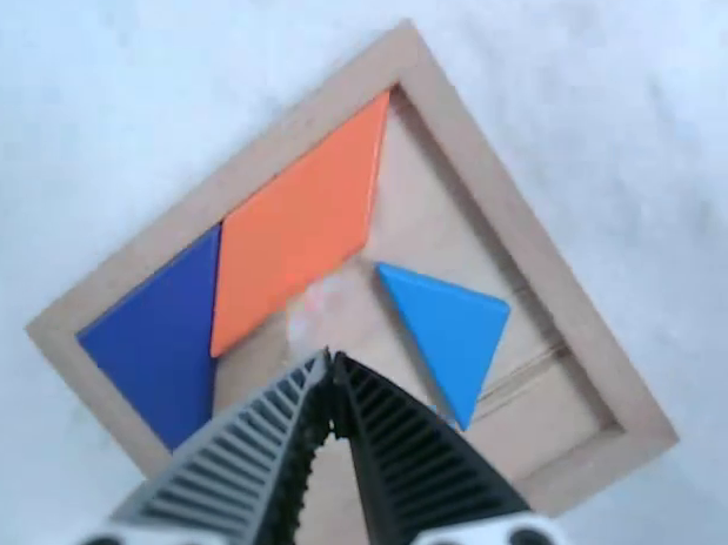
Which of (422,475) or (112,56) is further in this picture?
(112,56)

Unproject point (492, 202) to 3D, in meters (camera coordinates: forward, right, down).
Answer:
(0.124, 0.029, -0.016)

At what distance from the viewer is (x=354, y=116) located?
0.12 m

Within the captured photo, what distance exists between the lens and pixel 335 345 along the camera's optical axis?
0.13m

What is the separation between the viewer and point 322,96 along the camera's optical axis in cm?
11.7

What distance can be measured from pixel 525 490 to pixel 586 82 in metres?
0.10

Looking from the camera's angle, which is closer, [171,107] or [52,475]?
[171,107]

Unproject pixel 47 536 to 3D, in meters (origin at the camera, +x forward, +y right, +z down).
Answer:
(0.148, -0.089, 0.074)

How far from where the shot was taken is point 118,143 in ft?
0.40

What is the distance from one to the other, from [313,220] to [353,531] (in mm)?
86

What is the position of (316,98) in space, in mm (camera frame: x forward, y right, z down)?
(117, -10, -38)

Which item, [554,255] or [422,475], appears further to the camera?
[554,255]

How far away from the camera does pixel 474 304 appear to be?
0.13m

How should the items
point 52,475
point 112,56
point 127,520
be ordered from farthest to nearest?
point 52,475
point 112,56
point 127,520

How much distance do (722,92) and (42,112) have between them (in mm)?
152

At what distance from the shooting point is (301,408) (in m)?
0.11

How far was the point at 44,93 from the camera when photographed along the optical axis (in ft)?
0.39

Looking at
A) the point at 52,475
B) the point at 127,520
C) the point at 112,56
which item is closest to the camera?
the point at 127,520

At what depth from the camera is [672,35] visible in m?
0.12

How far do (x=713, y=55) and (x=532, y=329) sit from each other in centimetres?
7.2

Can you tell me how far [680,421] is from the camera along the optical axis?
140 millimetres

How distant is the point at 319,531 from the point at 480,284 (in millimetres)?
80

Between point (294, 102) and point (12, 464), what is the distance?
0.402 feet
